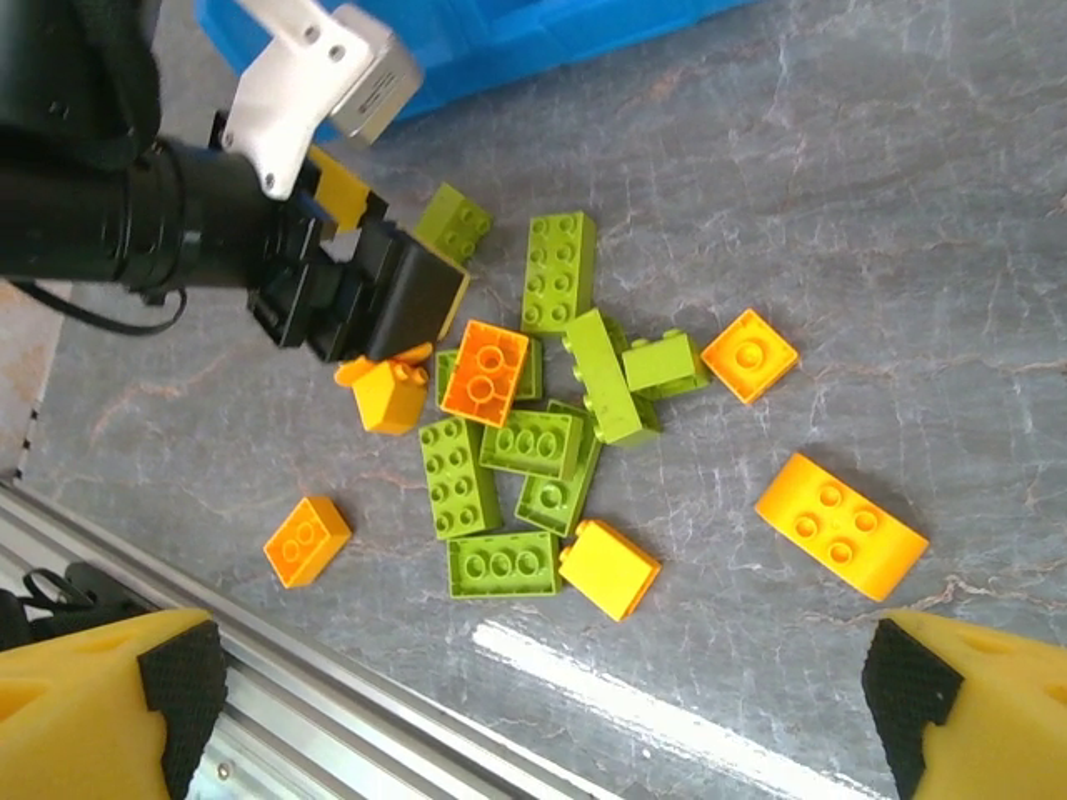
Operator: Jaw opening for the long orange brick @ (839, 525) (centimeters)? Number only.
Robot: 3.2
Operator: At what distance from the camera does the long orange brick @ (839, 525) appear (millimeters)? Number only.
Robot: 265
